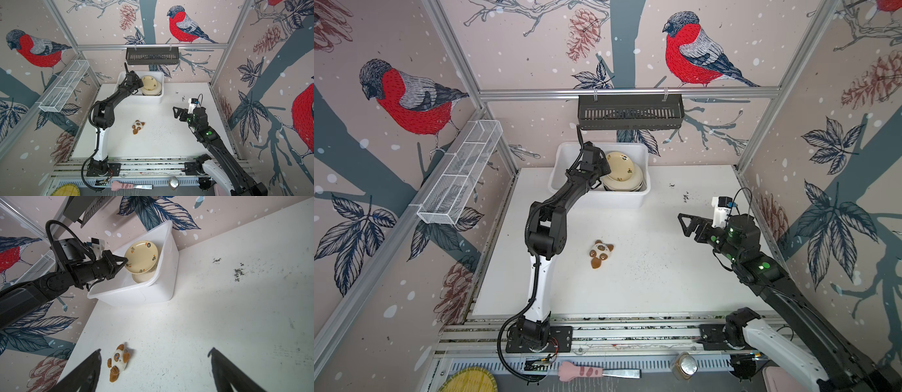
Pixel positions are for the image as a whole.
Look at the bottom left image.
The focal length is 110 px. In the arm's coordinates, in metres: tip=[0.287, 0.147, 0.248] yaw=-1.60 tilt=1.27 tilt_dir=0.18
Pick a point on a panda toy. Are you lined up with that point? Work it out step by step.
Panda toy: pixel (118, 361)
Where the gripper would land, going straight down: (213, 381)
Gap right in the image ~ -0.278 m
Gap up in the image ~ 0.062 m
Image right, in the arm's axes = (cos(yaw), sin(yaw)) = (cos(-1.60), sin(-1.60)) = (-0.029, -1.000)
Image up, in the arm's axes = (-sin(yaw), cos(yaw)) = (1.000, -0.029)
Move = gap right * image right + gap up * image up = -0.278 * (-0.029, -1.000) + 0.062 * (1.000, -0.029) = (0.070, 0.276) m
New position = tip + move = (0.287, 0.147) + (0.070, 0.276) = (0.357, 0.423) m
Distance to move = sqrt(0.070**2 + 0.276**2) = 0.285 m
Lined up (within 0.02 m)? 0.285 >= 0.02, so no
